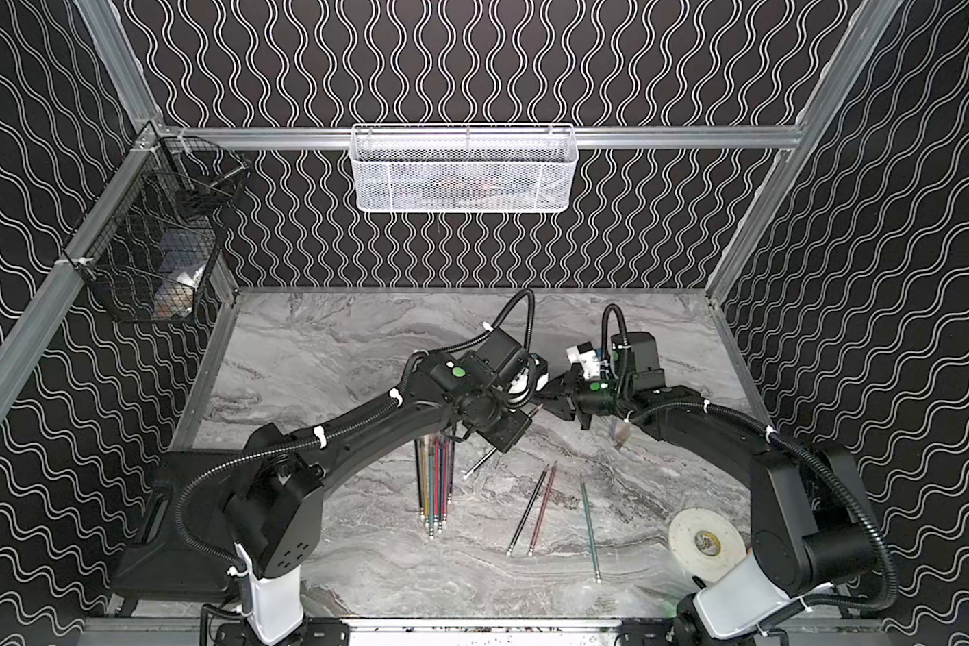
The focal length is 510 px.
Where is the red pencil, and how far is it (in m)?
(555, 468), 0.949 m
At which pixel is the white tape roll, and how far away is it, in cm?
(704, 541), 86.3 cm
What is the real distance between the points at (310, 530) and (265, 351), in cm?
70.6
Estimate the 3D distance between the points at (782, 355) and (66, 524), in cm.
128.4
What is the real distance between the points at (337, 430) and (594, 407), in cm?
44.9
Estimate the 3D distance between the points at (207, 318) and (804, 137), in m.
1.280
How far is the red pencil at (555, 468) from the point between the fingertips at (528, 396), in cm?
16.6
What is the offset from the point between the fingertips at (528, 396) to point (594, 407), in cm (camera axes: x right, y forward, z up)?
9.0, -8.7, -0.9
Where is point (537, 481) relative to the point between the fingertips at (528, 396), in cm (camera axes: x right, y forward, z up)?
2.3, 4.2, -15.9
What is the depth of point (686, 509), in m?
0.899
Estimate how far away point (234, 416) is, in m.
1.014
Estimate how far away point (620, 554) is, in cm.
85.2
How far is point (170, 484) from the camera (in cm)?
85.6
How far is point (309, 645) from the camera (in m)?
0.753
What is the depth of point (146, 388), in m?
0.939
